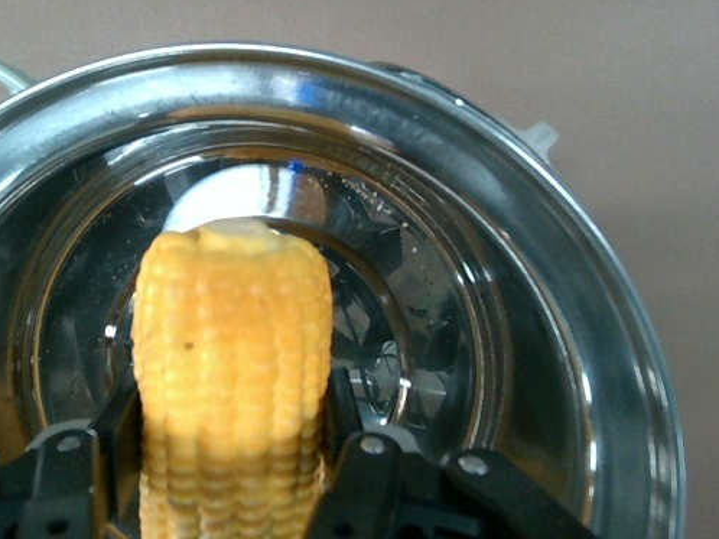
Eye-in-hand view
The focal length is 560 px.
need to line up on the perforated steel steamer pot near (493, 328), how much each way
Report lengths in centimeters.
8.6 cm to the right; 1.0 cm up
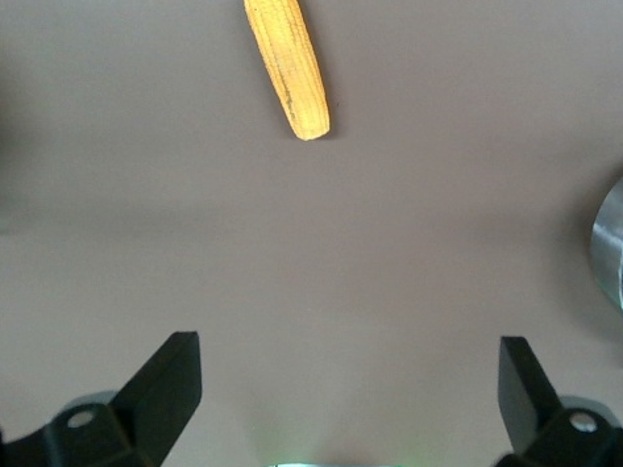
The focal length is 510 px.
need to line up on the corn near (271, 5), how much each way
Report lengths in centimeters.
9.3 cm to the left; 16.8 cm up
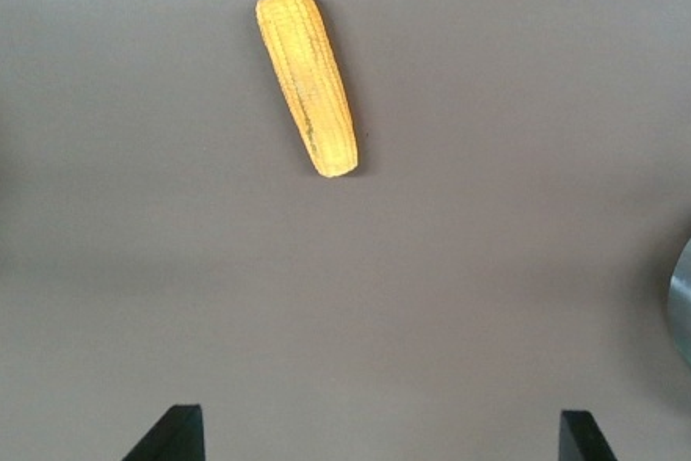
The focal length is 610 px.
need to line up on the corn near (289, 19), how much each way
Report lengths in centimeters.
9.3 cm to the left; 16.6 cm up
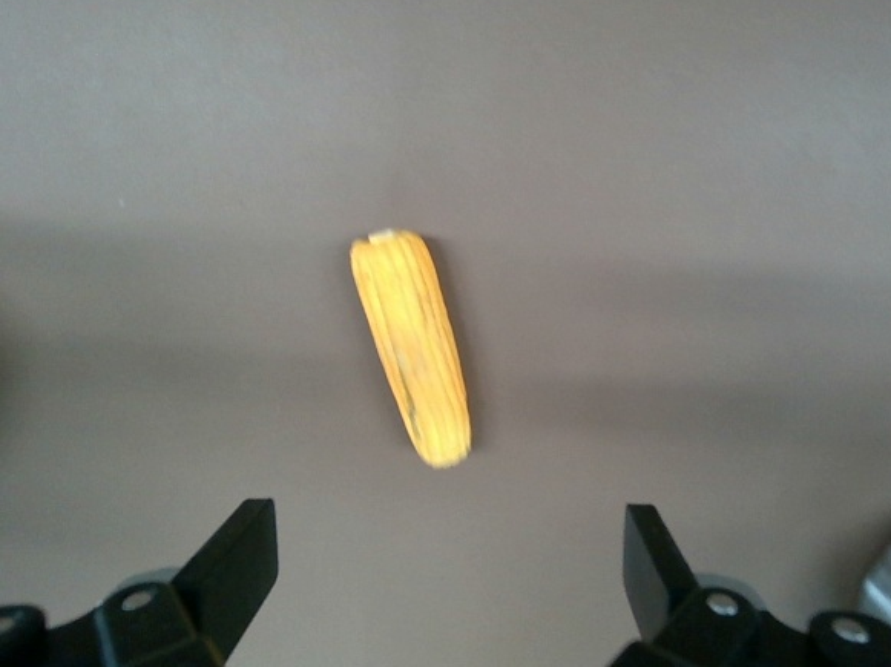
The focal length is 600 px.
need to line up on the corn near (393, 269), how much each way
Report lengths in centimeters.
4.7 cm to the left; 5.7 cm up
